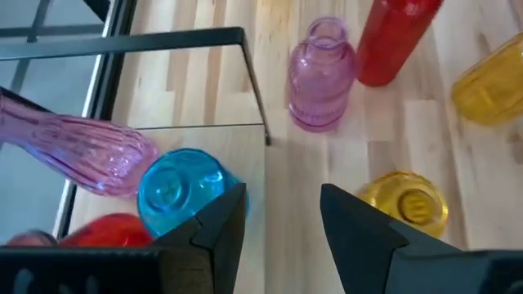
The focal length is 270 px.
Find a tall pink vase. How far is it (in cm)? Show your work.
Position in the image: (78, 147)
Edge pixels: (62, 174), (80, 117)
Apparent span = √((80 - 62)² + (174 - 117)²) = 60 px
Actual span ≈ 4.5 cm
Depth = focal length × actual span / apparent span = 270 × 4.5 / 60 = 20.2 cm
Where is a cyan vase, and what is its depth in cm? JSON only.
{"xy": [181, 184], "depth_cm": 15.3}
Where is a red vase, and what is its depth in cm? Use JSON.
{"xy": [107, 231], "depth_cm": 20.2}
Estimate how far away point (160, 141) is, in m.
0.274
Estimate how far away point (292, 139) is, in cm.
30.6
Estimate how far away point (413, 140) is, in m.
0.288
